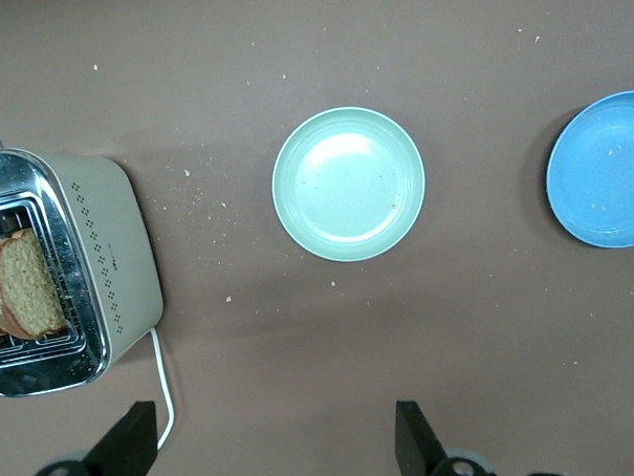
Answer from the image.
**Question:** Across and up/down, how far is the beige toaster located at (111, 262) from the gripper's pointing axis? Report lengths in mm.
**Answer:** The gripper should go 202mm to the left and 30mm up.

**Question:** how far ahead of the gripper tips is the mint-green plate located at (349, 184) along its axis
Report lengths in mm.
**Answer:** About 393mm.

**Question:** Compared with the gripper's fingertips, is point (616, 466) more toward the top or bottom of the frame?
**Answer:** Point (616, 466) is closer to the bottom edge than the gripper's fingertips.

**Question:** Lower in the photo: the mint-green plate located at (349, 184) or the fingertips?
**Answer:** The fingertips are lower in the photo.

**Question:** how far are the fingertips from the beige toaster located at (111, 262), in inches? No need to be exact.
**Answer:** That's about 14in.

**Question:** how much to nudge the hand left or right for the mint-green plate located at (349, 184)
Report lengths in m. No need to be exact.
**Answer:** Probably 0.07m to the right.

